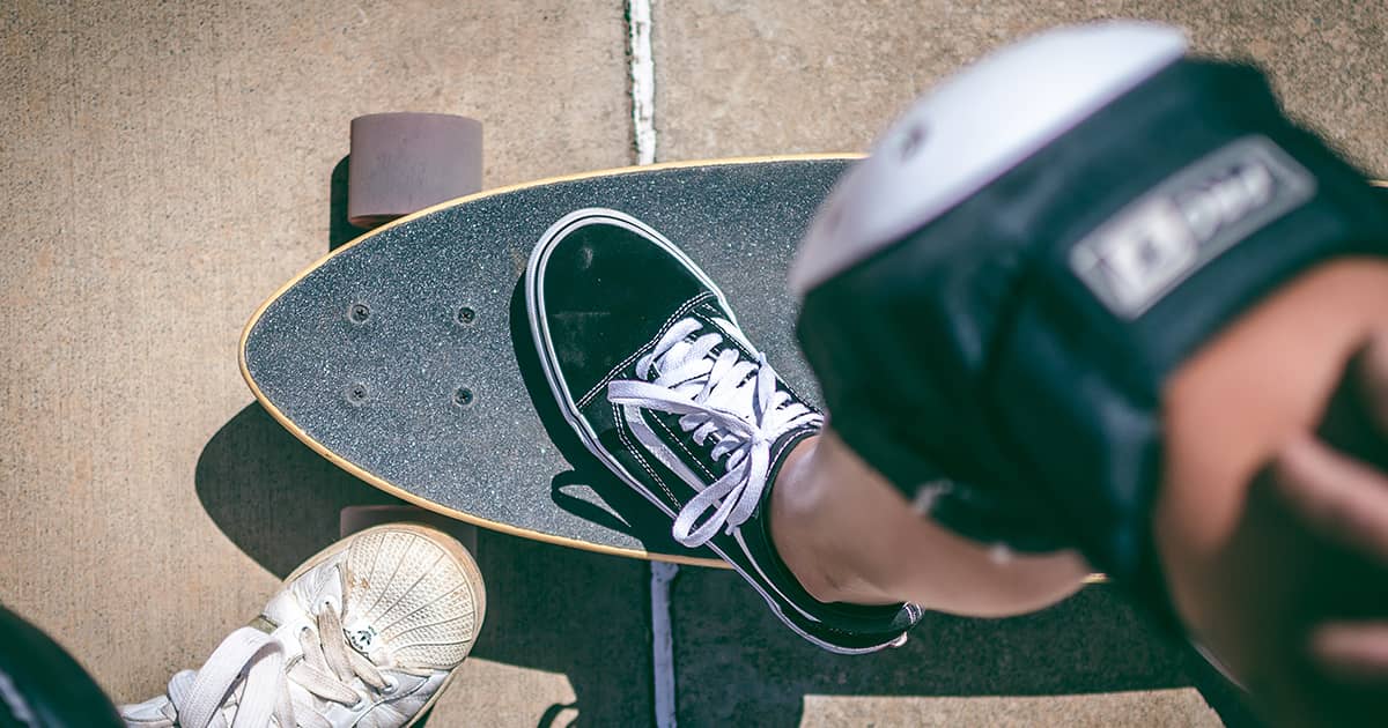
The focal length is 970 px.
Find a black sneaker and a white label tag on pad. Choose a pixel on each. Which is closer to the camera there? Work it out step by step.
Black sneaker: pixel (680, 405), depth ≈ 49.3 cm
White label tag on pad: pixel (1189, 222), depth ≈ 24.8 cm
Compare the depths: 24.8 < 49.3
Answer: white label tag on pad
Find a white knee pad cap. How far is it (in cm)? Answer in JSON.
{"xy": [976, 134], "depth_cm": 26.5}
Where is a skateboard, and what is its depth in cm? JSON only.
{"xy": [470, 351], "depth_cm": 53.7}
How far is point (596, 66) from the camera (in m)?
0.590
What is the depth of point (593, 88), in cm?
58.9
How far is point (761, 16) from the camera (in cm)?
59.6
